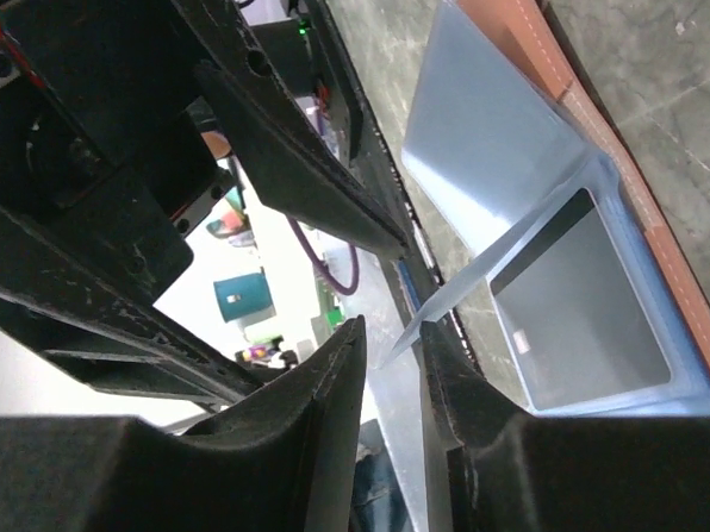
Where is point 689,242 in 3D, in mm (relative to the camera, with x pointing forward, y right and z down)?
(112, 78, -6)

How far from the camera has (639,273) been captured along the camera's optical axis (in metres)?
0.123

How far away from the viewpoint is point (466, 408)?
3.10 inches

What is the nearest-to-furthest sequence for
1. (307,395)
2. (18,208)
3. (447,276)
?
(307,395)
(18,208)
(447,276)

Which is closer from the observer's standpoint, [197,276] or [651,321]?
[651,321]

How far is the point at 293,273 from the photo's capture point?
9.488 feet

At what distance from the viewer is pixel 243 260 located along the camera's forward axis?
304.3 centimetres

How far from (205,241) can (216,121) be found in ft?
9.906

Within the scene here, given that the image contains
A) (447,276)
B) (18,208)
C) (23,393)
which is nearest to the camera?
(18,208)

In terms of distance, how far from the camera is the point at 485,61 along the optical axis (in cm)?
16.1

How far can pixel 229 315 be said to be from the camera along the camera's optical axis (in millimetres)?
2842

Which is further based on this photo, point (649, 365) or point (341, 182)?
point (341, 182)

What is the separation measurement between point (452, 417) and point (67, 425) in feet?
0.173

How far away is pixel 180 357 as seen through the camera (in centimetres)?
14.6

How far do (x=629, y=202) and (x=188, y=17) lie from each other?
0.139 metres

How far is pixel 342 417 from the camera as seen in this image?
10.1cm

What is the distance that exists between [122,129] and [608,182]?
0.487 ft

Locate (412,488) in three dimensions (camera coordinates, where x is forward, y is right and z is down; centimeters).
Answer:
(62.7, 7.2, 27.2)

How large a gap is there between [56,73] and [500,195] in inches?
5.55

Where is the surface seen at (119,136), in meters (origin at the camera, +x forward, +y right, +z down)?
(0.173, -0.074, -0.042)

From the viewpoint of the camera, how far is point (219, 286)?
9.336 ft

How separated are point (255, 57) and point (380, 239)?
7.4cm

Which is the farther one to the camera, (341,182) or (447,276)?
(447,276)
